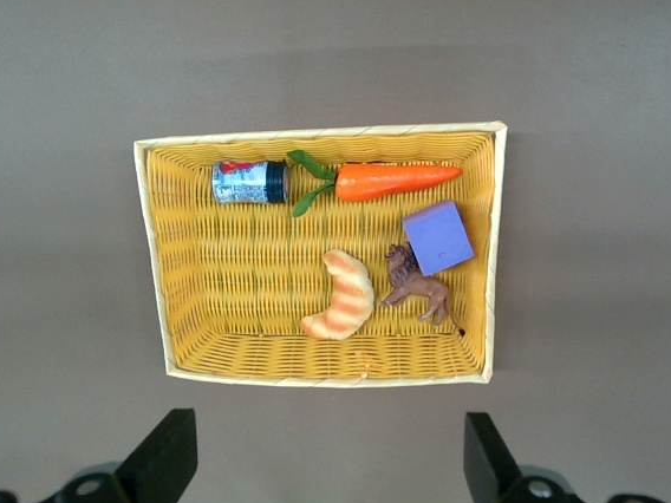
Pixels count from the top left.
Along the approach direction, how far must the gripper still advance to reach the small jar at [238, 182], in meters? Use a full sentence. The axial distance from the jaws to the small jar at [238, 182] is 0.349 meters.
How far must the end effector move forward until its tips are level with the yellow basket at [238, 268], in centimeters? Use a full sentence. The approach-axis offset between the TCP and the yellow basket at [238, 268] is 41.4 centimeters.
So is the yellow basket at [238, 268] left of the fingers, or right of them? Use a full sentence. Relative to my fingers, the yellow basket at [238, 268] is on my left.
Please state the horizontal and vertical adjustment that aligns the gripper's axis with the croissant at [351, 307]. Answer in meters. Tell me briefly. Shift 0.002 meters left and 0.045 meters down.
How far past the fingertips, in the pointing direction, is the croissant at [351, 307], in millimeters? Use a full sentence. The forward offset of the croissant at [351, 307] from the gripper's fingertips along the tool axis is 372 millimeters.
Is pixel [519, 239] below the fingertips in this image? No.
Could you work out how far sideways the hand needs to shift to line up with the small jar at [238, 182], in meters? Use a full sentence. Lining my fingers up with the small jar at [238, 182] takes a sideways move of 0.125 meters left.
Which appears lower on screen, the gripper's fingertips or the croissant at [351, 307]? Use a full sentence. The gripper's fingertips are lower in the photo.
